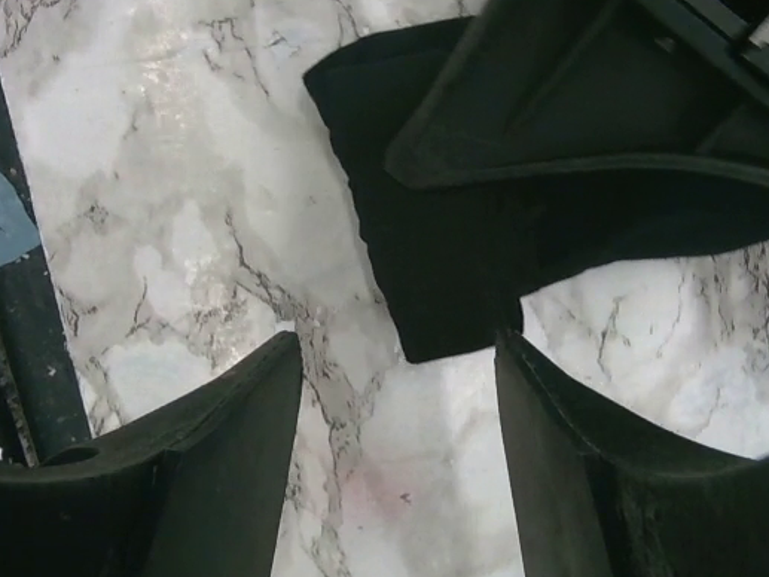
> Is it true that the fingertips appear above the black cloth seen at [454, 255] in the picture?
no
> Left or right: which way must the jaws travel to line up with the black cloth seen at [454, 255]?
right
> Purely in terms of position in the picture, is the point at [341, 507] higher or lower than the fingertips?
lower
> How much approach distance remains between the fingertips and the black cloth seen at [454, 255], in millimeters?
48
